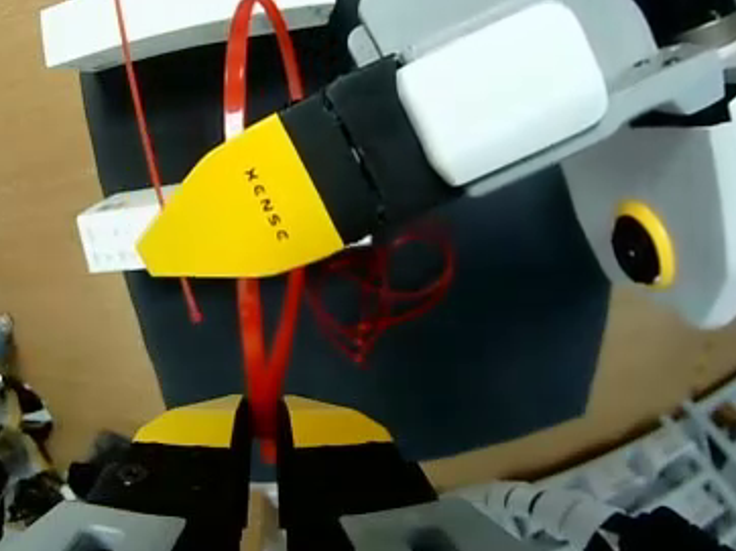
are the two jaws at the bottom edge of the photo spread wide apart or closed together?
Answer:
closed together
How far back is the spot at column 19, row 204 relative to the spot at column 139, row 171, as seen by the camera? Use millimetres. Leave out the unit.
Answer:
663
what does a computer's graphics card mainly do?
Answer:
renders images for the display
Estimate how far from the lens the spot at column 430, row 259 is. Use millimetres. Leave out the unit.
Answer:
536
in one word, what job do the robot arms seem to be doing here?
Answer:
threading
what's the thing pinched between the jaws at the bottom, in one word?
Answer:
strap
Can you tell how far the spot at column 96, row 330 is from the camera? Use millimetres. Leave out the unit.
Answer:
1315
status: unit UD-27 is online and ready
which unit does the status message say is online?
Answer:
the unit that's online is UD-27.
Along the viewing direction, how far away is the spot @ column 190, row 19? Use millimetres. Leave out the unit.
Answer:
294
